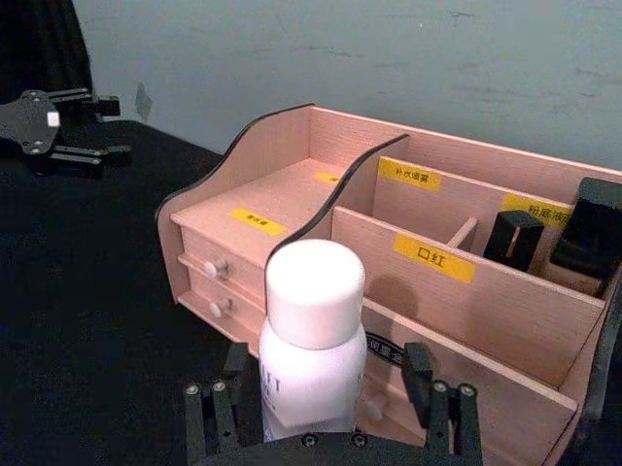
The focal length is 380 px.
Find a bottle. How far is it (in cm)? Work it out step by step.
Position in the image: (311, 350)
Edges: (259, 340), (366, 340)
Span in pixels = 366 - 259 = 107 px
Physical span ≈ 4.2 cm
Depth = focal length × physical span / span in pixels = 380 × 4.2 / 107 = 14.9 cm
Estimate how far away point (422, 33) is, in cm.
36.5
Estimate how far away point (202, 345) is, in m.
0.292
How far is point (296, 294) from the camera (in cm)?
12.7
